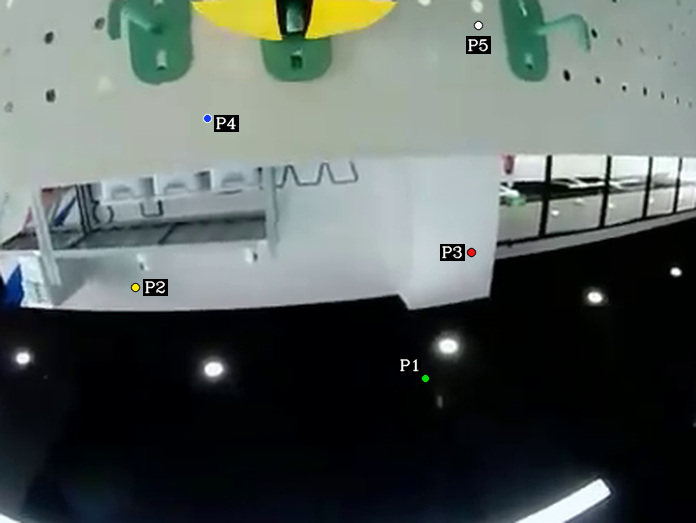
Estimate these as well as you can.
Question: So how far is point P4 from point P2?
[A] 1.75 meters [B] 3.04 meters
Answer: [B] 3.04 meters

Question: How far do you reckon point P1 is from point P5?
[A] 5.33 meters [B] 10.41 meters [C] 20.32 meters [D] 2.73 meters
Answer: [D] 2.73 meters

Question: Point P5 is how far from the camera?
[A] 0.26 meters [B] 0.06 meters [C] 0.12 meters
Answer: [C] 0.12 meters

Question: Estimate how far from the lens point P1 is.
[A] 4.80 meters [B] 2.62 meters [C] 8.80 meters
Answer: [B] 2.62 meters

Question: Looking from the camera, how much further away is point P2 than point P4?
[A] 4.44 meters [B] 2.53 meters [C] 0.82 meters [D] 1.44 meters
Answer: [B] 2.53 meters

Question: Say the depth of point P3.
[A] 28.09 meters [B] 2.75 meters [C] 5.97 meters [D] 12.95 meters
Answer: [B] 2.75 meters

